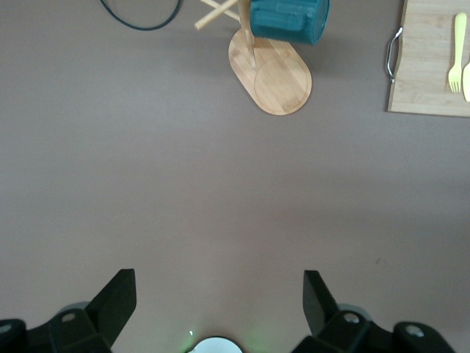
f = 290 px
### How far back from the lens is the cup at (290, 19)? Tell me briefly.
Around 15.4 in.

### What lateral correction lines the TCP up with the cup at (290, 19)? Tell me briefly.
Close to 3.3 in right.

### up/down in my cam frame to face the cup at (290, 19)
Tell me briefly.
That's a move up.

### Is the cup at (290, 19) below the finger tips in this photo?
No.

